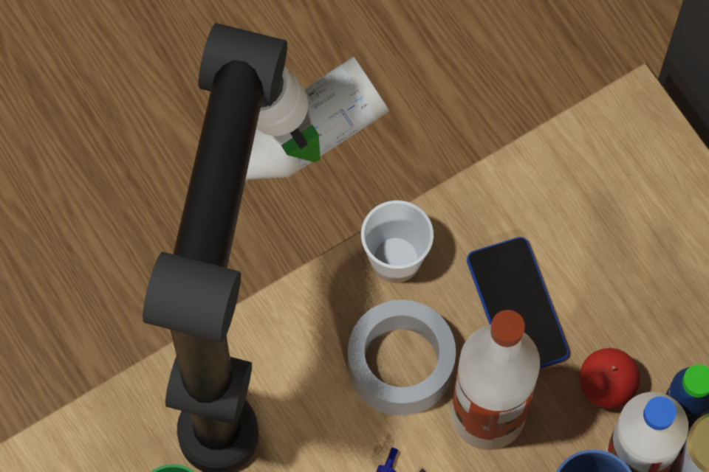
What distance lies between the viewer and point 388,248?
8.079ft

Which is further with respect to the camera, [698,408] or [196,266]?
[698,408]

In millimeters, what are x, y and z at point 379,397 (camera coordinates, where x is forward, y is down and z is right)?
(2363, 162, 25)

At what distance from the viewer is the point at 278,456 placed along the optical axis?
2391 millimetres

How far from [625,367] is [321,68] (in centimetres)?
114.8

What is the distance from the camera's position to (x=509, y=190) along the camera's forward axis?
2.49 meters

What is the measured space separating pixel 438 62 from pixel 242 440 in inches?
45.99

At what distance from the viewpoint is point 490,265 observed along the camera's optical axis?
8.046ft

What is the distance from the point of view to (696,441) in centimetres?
227.3

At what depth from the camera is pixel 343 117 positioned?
2386mm

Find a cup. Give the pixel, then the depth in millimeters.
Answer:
(396, 240), 2466 millimeters

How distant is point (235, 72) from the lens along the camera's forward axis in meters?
2.12

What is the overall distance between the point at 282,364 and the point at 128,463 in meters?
0.19

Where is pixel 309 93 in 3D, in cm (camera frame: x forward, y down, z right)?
(239.5, -14.5, -4.5)

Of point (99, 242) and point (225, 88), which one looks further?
point (99, 242)

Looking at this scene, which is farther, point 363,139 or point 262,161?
point 363,139

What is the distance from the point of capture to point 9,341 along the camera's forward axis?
3.27 metres

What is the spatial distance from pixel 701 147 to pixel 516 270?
0.806ft
